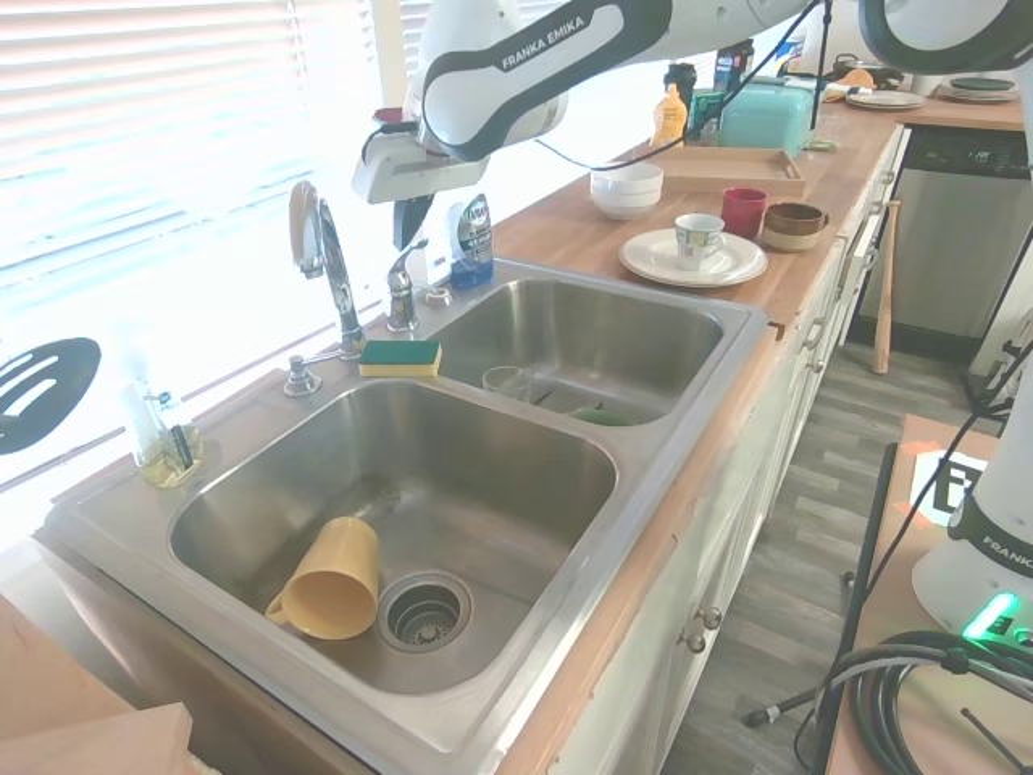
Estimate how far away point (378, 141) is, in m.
0.721
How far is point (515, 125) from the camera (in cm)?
61.7
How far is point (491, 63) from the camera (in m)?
0.577
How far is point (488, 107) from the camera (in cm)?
59.4
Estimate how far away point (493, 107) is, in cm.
59.3
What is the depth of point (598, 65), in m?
0.547
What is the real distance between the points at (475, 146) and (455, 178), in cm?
23.0
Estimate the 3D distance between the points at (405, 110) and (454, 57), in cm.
16.1
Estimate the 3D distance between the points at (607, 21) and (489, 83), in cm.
11.7
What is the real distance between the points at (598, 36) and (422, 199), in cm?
36.1
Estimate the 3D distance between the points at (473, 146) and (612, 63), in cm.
15.0
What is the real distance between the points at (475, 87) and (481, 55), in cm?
2.8
